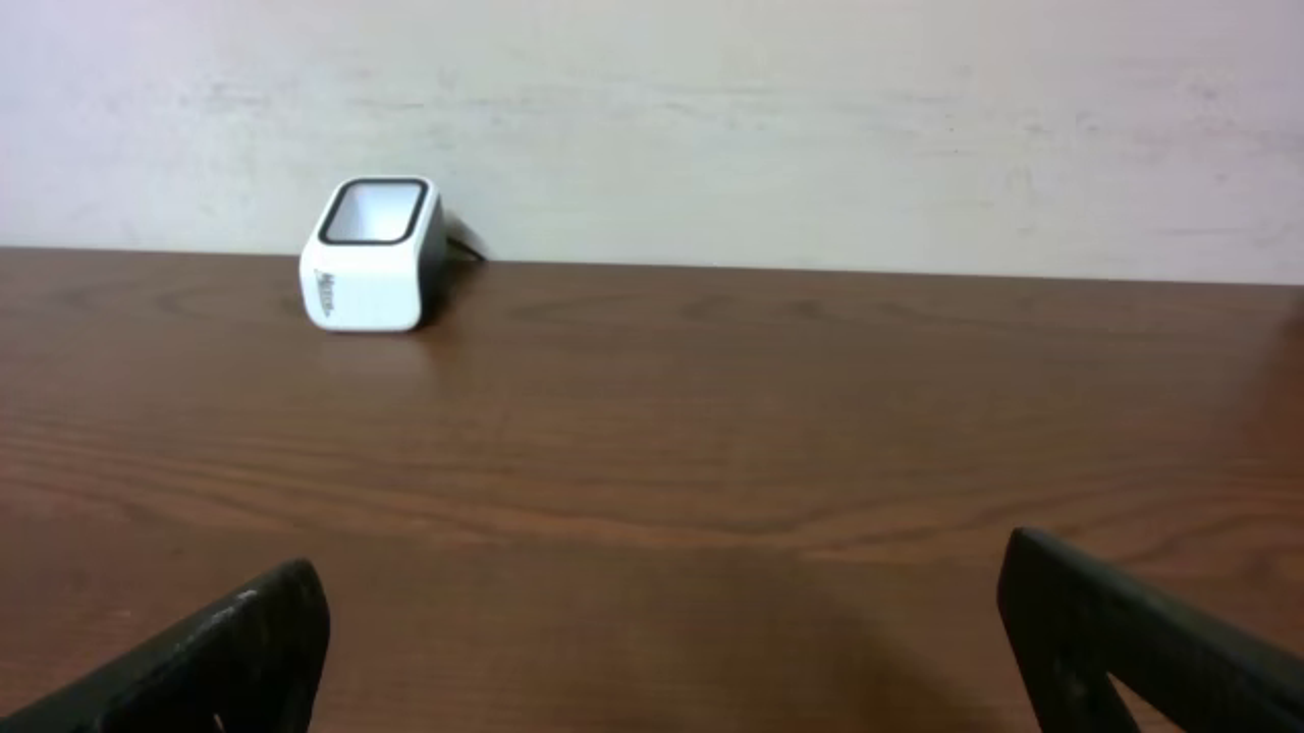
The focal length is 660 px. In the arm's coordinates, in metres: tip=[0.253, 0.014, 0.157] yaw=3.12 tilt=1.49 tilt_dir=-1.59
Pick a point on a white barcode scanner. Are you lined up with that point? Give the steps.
White barcode scanner: pixel (377, 243)
Going straight down, the gripper lands: below the image
Offset right in the image ≈ -0.198 m
Offset up in the image ≈ 0.394 m
Image right, in the arm's axes = (cos(yaw), sin(yaw)) = (cos(3.12), sin(3.12)) = (-1.000, 0.022)
Image up, in the arm's axes = (-sin(yaw), cos(yaw)) = (-0.022, -1.000)
Move = offset right * image right + offset up * image up = -0.198 * (-1.000, 0.022) + 0.394 * (-0.022, -1.000) = (0.189, -0.398) m
New position = tip + move = (0.253, 0.014) + (0.189, -0.398) = (0.442, -0.384) m
Length of the move = sqrt(0.189^2 + (-0.398)^2) = 0.441 m
Lined up (within 0.02 m)? 0.441 >= 0.02, so no
